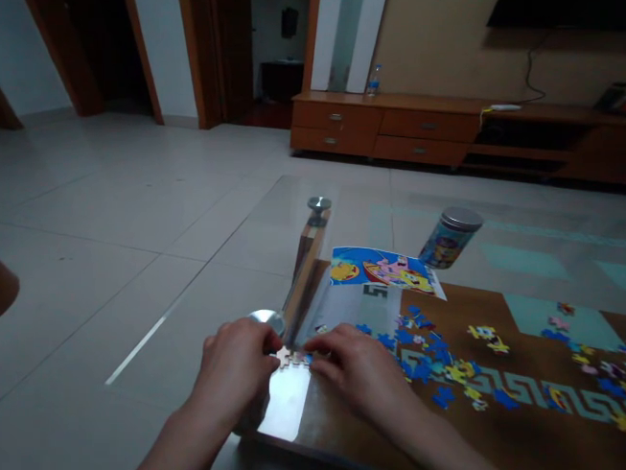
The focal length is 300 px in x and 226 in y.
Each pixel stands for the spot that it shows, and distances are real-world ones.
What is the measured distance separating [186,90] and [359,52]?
1.234 meters

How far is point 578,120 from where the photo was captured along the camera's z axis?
4.546 feet

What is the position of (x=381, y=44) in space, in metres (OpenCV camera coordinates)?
(0.380, -1.379, 1.503)

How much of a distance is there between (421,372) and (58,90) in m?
2.987

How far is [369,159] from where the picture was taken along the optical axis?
175.7 cm

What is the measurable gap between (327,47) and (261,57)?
1286 millimetres

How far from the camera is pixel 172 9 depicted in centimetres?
150.9

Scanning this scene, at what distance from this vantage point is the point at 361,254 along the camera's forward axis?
1.614 ft

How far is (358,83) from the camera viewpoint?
1702mm

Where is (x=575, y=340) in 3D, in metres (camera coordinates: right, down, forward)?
(0.317, 0.165, 0.419)

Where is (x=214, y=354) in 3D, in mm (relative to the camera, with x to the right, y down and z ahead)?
(-89, 139, 281)

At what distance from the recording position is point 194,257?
103.5cm

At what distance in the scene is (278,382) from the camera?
0.786 meters

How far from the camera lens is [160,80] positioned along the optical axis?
1.871 meters

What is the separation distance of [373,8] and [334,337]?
78.44 inches

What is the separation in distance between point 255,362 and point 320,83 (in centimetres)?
198.8

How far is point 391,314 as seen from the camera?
419 mm

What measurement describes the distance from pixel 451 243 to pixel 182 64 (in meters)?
2.299
